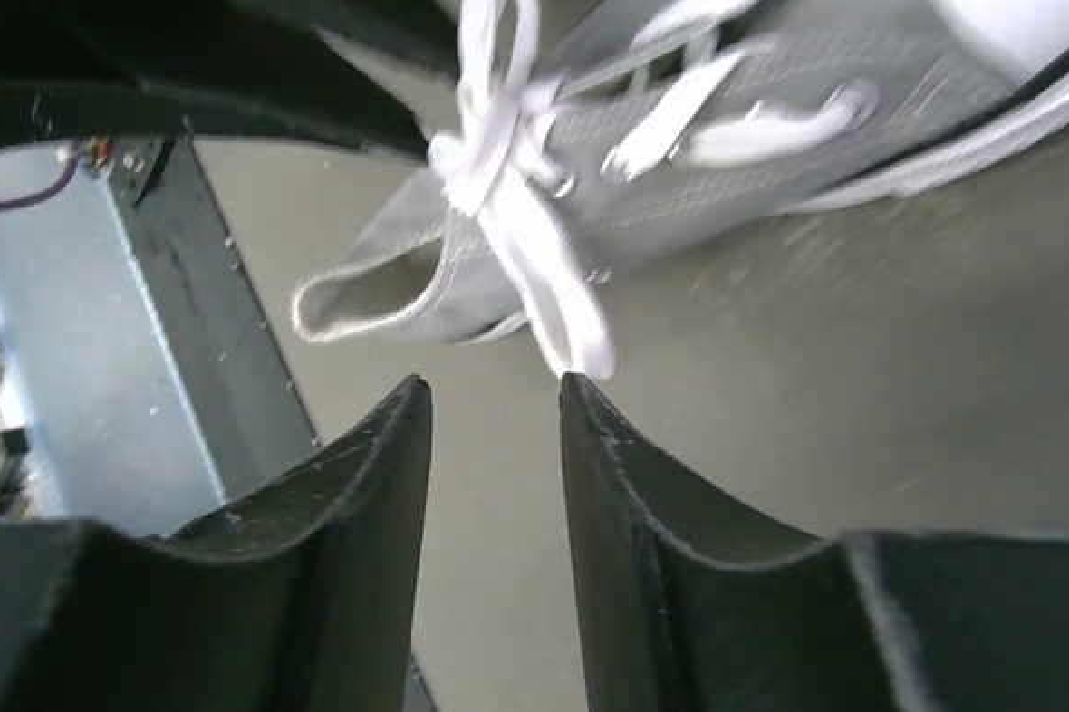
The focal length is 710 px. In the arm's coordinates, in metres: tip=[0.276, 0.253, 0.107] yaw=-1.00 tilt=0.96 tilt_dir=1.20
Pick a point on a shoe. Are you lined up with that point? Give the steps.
Shoe: pixel (776, 66)
Going straight down, the gripper lands at: (592, 359)
Offset right in the image ≈ 0.041 m
Offset up in the image ≈ 0.068 m
Image right, in the arm's axes = (cos(yaw), sin(yaw)) = (cos(-1.00), sin(-1.00)) = (0.540, -0.841)
Image up, in the arm's axes = (-sin(yaw), cos(yaw)) = (0.841, 0.540)
Move = offset right · image right + offset up · image up = 0.041 · (0.540, -0.841) + 0.068 · (0.841, 0.540) = (0.079, 0.002) m
Goal = tip + move = (0.276, 0.253) + (0.079, 0.002) = (0.355, 0.255) m
Length of the move = √(0.079² + 0.002²) = 0.079 m
Lined up (within 0.02 m)? 0.079 ≥ 0.02, so no
